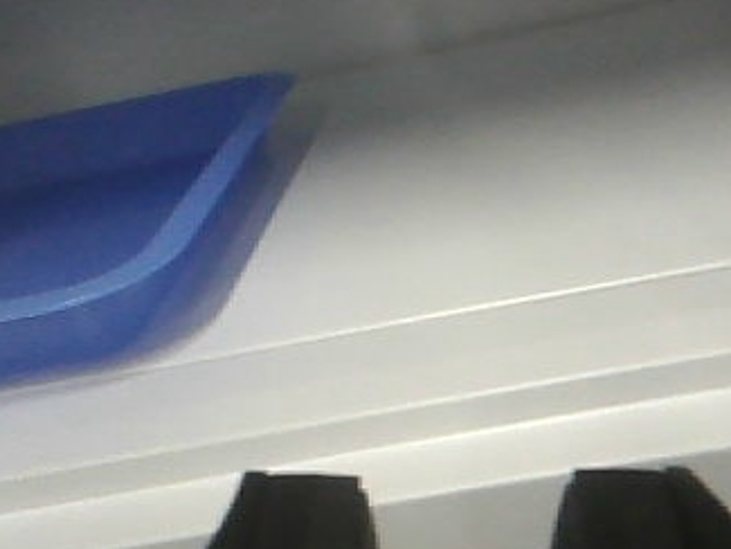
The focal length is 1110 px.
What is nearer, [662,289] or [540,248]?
[662,289]

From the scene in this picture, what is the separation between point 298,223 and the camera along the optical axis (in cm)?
42.5

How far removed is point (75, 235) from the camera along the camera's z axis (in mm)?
495

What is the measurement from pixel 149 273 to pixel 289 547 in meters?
0.26

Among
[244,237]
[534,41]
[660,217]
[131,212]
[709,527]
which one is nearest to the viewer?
[709,527]

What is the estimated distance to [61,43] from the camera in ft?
2.24

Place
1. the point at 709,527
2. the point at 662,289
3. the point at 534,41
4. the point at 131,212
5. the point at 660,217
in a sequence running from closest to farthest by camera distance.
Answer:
the point at 709,527 < the point at 662,289 < the point at 660,217 < the point at 131,212 < the point at 534,41

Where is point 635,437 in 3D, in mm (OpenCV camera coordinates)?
(62, 38, 252)

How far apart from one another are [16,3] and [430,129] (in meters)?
0.31

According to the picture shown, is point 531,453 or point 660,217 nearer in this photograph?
point 531,453

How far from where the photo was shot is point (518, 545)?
0.851ft

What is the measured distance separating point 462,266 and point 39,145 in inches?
11.59

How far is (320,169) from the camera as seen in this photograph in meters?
0.49

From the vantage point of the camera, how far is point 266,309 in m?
0.36

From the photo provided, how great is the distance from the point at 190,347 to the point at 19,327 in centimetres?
5.0

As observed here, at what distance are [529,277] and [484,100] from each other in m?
0.21

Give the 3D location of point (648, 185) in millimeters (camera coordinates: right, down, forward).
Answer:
(97, -30, 373)

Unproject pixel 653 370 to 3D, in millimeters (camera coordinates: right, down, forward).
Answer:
(69, 23, 264)

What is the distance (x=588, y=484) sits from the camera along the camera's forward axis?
10.6cm

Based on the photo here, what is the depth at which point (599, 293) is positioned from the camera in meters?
0.31

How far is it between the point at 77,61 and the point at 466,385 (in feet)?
1.56

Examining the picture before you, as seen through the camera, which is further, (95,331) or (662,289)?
(95,331)

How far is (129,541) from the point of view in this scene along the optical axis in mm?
271
